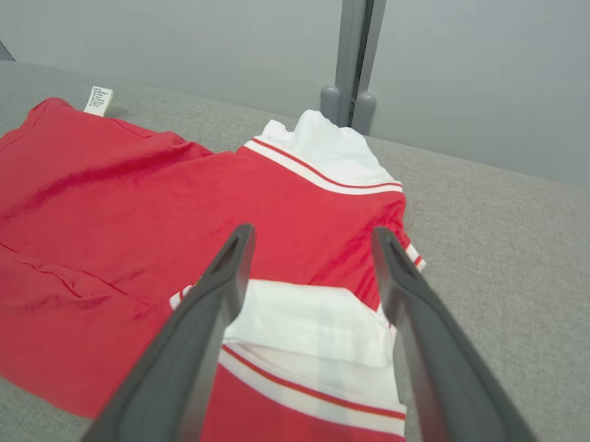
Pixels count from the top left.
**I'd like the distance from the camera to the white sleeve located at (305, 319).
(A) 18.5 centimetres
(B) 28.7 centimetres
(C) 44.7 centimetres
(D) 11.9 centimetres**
A

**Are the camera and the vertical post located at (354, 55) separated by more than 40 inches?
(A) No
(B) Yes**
A

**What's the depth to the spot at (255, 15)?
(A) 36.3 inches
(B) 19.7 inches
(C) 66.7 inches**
B

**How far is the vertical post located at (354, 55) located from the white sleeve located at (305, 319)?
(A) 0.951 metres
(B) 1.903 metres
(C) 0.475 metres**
C

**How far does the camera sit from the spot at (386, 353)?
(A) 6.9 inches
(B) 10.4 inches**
A

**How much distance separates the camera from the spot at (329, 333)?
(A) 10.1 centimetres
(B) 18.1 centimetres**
B

